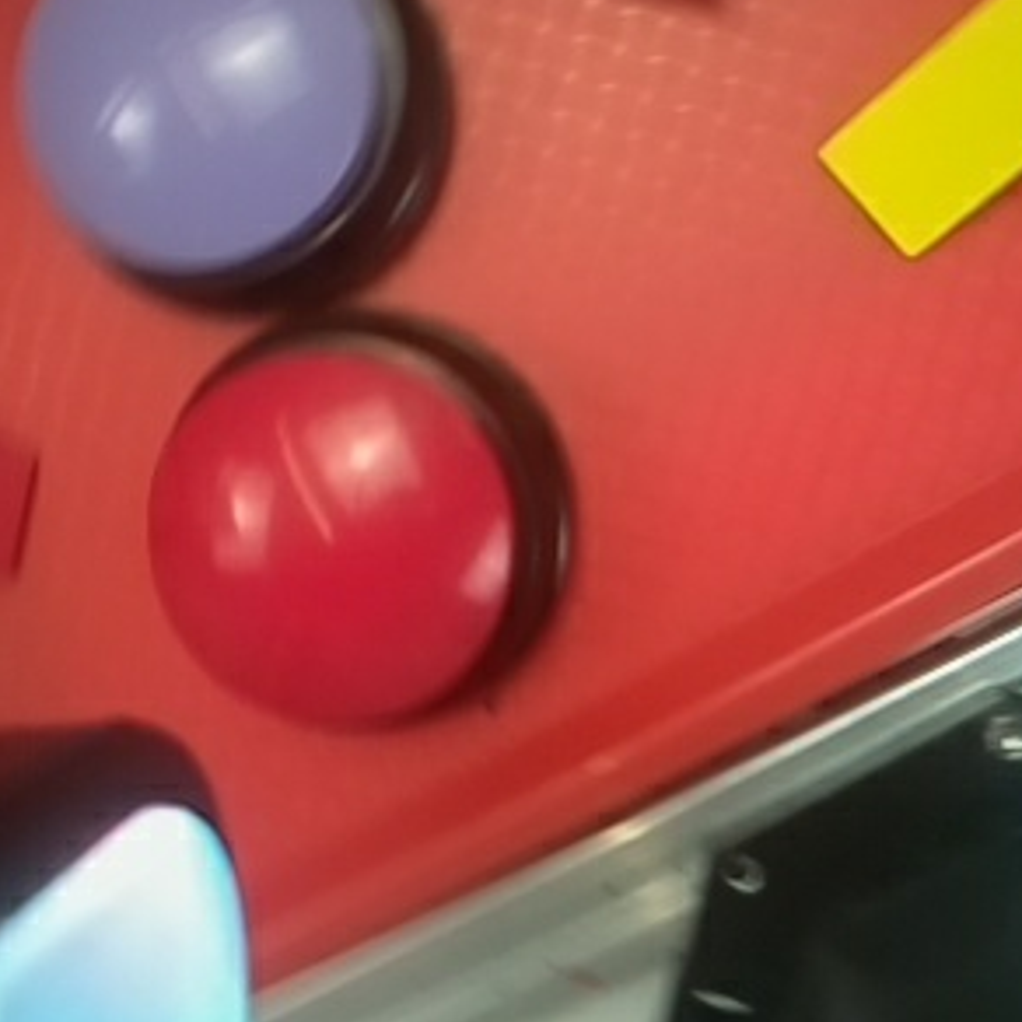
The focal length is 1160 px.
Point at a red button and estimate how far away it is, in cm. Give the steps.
Pixel: (330, 505)
Edges: (336, 344), (336, 726)
Apparent size = 726 - 344 = 382 px
Real size ≈ 7.5 cm
Depth = focal length * real size / apparent size = 1160 * 7.5 / 382 = 22.8 cm
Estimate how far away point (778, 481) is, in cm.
24.9
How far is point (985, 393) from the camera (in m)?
0.25
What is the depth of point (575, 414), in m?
0.25
